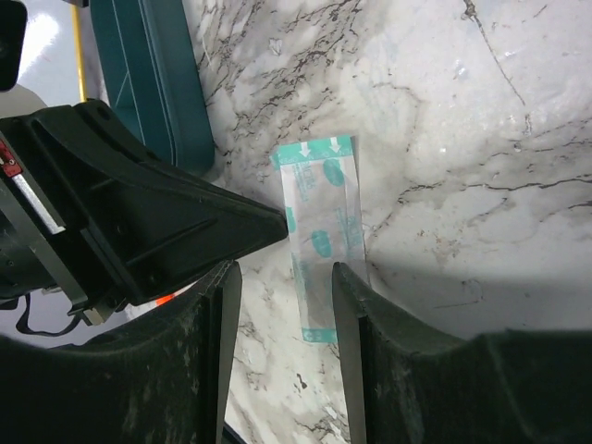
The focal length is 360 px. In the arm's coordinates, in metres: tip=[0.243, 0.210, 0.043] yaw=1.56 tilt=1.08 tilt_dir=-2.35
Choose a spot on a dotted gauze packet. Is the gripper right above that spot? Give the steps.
Dotted gauze packet: pixel (319, 178)
Going straight down, the gripper lands at: (337, 258)
Offset right in the picture ≈ -0.009 m
Offset up in the picture ≈ 0.036 m
Picture right, in the arm's axes = (cos(yaw), sin(yaw)) = (cos(1.56), sin(1.56)) = (0.011, 1.000)
Picture up, in the arm's axes = (-sin(yaw), cos(yaw)) = (-1.000, 0.011)
Move = offset right × picture right + offset up × picture up = -0.009 × (0.011, 1.000) + 0.036 × (-1.000, 0.011) = (-0.036, -0.009) m
Target = tip + move = (0.243, 0.210) + (-0.036, -0.009) = (0.207, 0.201) m
Length of the move = √((-0.036)² + (-0.009)²) = 0.037 m
Lined up (within 0.02 m)? 0.037 ≥ 0.02, so no
